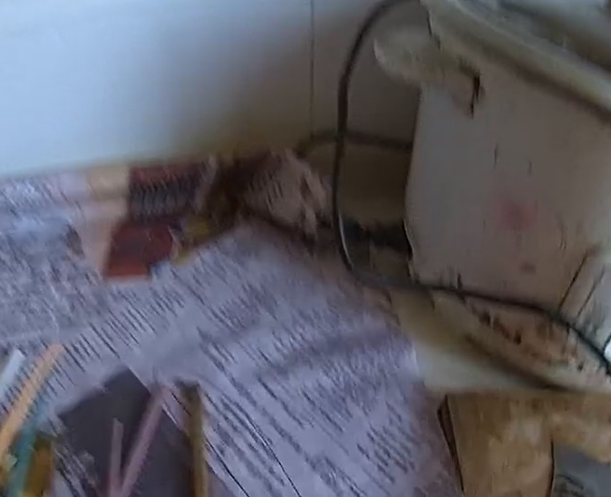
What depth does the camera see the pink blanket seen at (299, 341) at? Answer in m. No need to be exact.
No pink blanket in view, so I can't say.

Locate a white rice cooker with one point.
(589, 193)

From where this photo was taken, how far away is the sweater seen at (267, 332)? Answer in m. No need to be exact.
I don't see the sweater anywhere in the frame.

